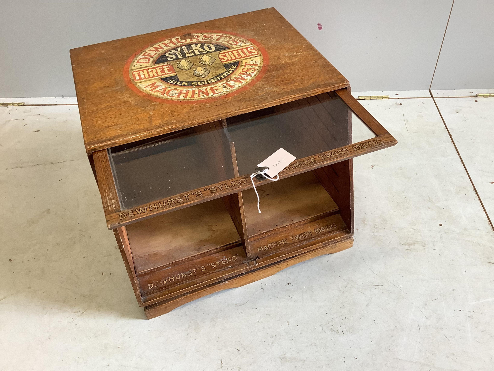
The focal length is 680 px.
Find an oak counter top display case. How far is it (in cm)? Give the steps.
Position in the image: (214, 146)
Opposite edges: (80, 116), (352, 183)
Size in pixels = √((352 - 80)² + (183 - 116)²) = 280 px
Real size ≈ 45.6 cm
Depth = focal length · real size / size in pixels = 680 · 45.6 / 280 = 110.7 cm
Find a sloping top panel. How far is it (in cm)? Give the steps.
Position in the image: (195, 77)
Opposite edges: (78, 97), (319, 53)
Size in pixels = √((319 - 78)² + (97 - 53)²) = 245 px
Real size ≈ 40.4 cm
Depth = focal length · real size / size in pixels = 680 · 40.4 / 245 = 112.1 cm
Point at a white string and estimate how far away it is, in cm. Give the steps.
Position in the image: (265, 176)
Opposite edges: (257, 210), (265, 168)
Size in pixels = √((265 - 257)² + (210 - 168)²) = 43 px
Real size ≈ 6.1 cm
Depth = focal length · real size / size in pixels = 680 · 6.1 / 43 = 96.5 cm
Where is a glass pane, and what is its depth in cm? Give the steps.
Position in the image: (221, 144)
Opposite edges: (114, 177), (353, 116)
Size in pixels = √((353 - 114)² + (177 - 116)²) = 247 px
Real size ≈ 38.1 cm
Depth = focal length · real size / size in pixels = 680 · 38.1 / 247 = 104.9 cm
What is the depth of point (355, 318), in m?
1.125
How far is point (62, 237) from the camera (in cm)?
127.5
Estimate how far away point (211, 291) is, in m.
1.159
